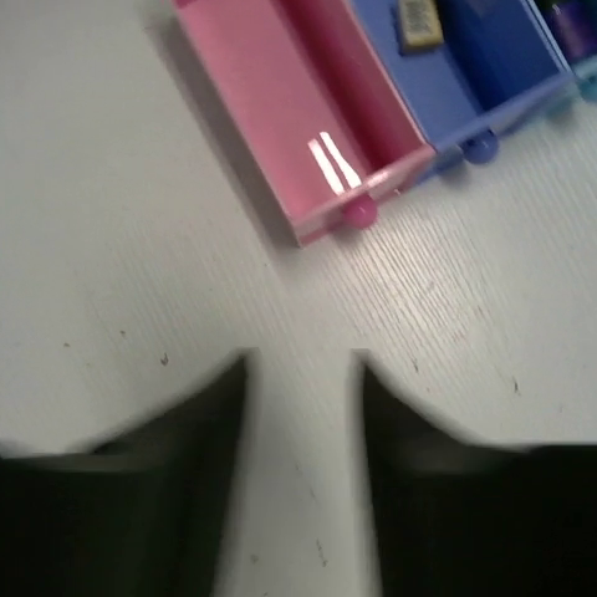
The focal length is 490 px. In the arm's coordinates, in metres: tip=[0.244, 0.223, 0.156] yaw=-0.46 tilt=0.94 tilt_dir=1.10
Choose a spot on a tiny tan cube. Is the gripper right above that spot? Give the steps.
Tiny tan cube: at (418, 19)
Spot straight below the gripper: (311, 346)
Gap right in the image ≈ 0.061 m
Gap up in the image ≈ 0.191 m
Image right, in the arm's axes = (cos(yaw), sin(yaw)) = (cos(-0.46), sin(-0.46)) = (0.896, -0.444)
Image up, in the arm's axes = (-sin(yaw), cos(yaw)) = (0.444, 0.896)
Move = gap right * image right + gap up * image up = 0.061 * (0.896, -0.444) + 0.191 * (0.444, 0.896) = (0.139, 0.144) m
Goal = tip + move = (0.244, 0.223) + (0.139, 0.144) = (0.383, 0.367) m
Distance to move = sqrt(0.139^2 + 0.144^2) = 0.200 m
Lined up (within 0.02 m)? 0.200 >= 0.02, so no
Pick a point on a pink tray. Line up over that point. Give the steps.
Pink tray: at (319, 112)
Spot straight below the gripper: (311, 346)
Gap right in the image ≈ 0.004 m
Gap up in the image ≈ 0.141 m
Image right, in the arm's axes = (cos(yaw), sin(yaw)) = (cos(-0.46), sin(-0.46)) = (0.896, -0.444)
Image up, in the arm's axes = (-sin(yaw), cos(yaw)) = (0.444, 0.896)
Move = gap right * image right + gap up * image up = 0.004 * (0.896, -0.444) + 0.141 * (0.444, 0.896) = (0.066, 0.125) m
Goal = tip + move = (0.244, 0.223) + (0.066, 0.125) = (0.310, 0.348) m
Distance to move = sqrt(0.066^2 + 0.125^2) = 0.141 m
Lined up already (within 0.02 m)? 0.141 >= 0.02, so no
